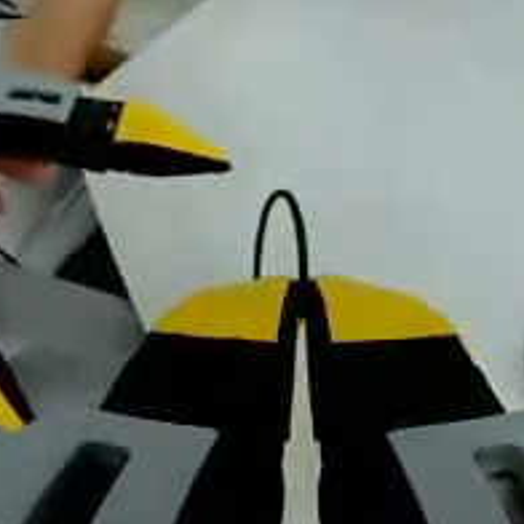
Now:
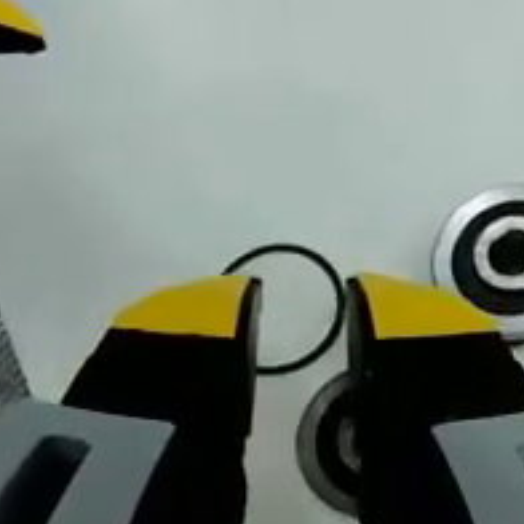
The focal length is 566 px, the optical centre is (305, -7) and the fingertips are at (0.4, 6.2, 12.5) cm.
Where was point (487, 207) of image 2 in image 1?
out of view
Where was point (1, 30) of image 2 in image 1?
[193, 158]
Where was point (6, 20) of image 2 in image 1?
[198, 150]
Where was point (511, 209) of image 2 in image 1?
out of view
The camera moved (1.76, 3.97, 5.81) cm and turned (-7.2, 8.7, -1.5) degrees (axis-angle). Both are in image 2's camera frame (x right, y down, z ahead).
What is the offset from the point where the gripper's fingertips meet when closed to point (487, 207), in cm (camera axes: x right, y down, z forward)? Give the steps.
Match in image 1: out of view, so can't triangulate
Depth by eye ≈ 13.5 cm
Right of the camera ≈ 4.8 cm
Down from the camera ≈ 5.6 cm
Offset = (right, down, depth) - fingertips = (4.8, 5.6, 13.5) - (0.4, 6.2, 12.5) = (4.4, -0.6, 1.0) cm
Between the fingers? maybe
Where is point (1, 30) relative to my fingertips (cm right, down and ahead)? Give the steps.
Match in image 1: (193, 158)
Lens distortion: too large to triangulate
Depth by eye ≈ 16.0 cm
Right of the camera ≈ -9.6 cm
Down from the camera ≈ 1.2 cm
Offset = (right, down, depth) - fingertips = (-9.6, 1.2, 16.0) - (0.4, 6.2, 12.5) = (-10.0, -5.0, 3.5) cm
Between the fingers? no
